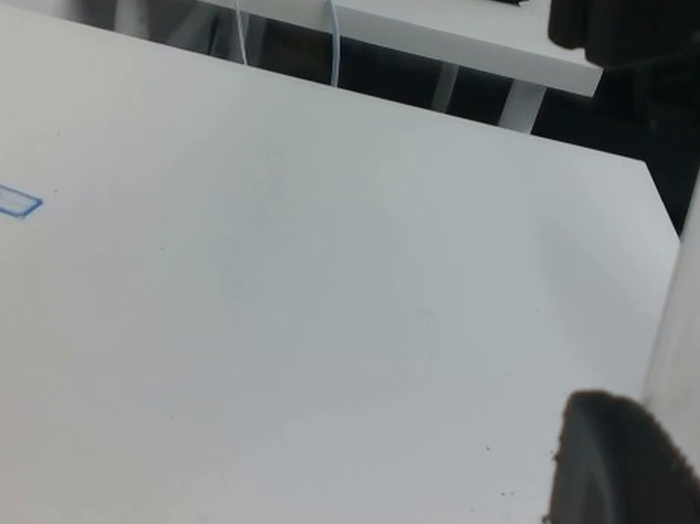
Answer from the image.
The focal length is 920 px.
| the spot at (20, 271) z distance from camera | 42.8 cm |
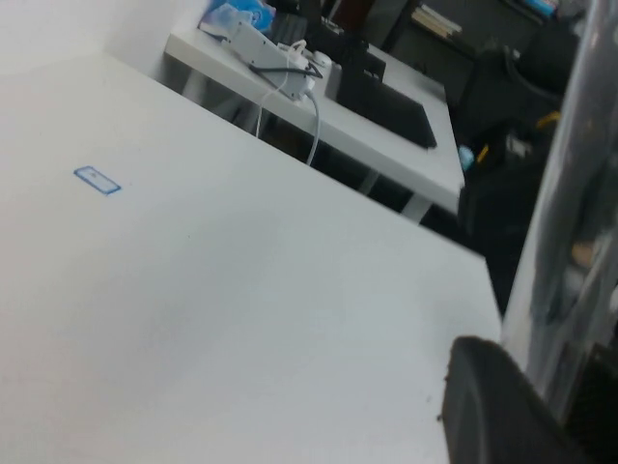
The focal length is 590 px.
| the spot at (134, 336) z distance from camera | 36.3 cm |
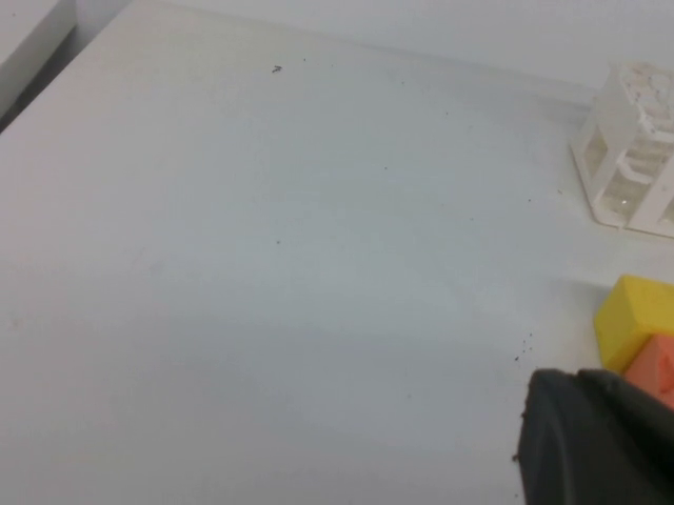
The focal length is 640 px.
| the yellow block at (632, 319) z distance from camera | 28.0 cm |
